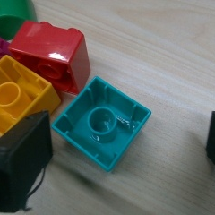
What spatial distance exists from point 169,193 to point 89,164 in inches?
1.65

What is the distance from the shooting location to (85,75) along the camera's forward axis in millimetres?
113

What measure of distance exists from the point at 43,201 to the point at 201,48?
5.10 inches

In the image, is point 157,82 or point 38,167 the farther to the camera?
point 157,82

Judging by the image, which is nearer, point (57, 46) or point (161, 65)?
point (57, 46)

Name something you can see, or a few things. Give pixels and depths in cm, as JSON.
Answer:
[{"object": "teal brick", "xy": [102, 123], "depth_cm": 10.5}]

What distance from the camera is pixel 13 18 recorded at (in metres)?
0.121

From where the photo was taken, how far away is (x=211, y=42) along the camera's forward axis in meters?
0.129

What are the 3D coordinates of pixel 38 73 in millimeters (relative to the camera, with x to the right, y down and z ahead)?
(-36, -18, 103)

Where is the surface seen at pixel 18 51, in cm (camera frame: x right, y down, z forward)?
(-4.1, -2.6, 9.1)

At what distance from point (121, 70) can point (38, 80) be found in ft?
0.168

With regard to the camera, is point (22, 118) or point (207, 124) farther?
point (207, 124)

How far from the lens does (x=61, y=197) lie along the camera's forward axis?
9.4cm

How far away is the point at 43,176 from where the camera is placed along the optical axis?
0.098 metres

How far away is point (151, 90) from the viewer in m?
0.116

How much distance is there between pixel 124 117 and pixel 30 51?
0.058 m

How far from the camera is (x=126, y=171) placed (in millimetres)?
98

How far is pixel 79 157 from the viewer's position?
0.333ft
